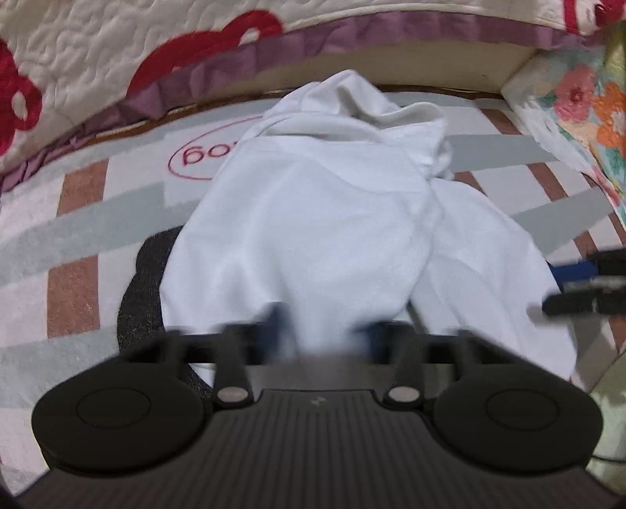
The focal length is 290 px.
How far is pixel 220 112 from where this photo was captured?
1.113 feet

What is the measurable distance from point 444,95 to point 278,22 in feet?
0.94

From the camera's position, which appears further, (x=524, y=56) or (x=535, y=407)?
(x=524, y=56)

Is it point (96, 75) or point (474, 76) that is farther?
point (474, 76)

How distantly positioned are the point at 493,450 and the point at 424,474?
0.02 meters

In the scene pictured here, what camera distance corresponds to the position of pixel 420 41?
30.6cm

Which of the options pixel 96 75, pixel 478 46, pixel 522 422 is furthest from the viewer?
pixel 478 46

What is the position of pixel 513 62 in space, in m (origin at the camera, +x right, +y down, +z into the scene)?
(0.336, -0.306, 0.339)

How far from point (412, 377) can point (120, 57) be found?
0.38 meters

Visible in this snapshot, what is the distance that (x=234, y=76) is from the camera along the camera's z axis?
0.30 m

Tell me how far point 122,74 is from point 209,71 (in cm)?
11.0

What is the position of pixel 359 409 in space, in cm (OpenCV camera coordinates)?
(0.9, 3.6, 5.5)

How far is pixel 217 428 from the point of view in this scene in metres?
0.05

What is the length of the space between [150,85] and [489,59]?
1.610ft

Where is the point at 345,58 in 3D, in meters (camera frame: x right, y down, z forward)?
(0.037, -0.233, 0.316)

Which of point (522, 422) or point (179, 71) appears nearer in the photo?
point (522, 422)

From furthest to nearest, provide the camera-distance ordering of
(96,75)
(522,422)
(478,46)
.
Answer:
(478,46)
(96,75)
(522,422)

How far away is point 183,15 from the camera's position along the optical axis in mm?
218

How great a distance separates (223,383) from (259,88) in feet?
1.16

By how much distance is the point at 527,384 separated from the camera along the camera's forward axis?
0.05m

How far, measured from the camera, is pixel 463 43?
0.31 meters

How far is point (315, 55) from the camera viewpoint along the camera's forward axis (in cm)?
30.5

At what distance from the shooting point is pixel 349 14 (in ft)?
0.88
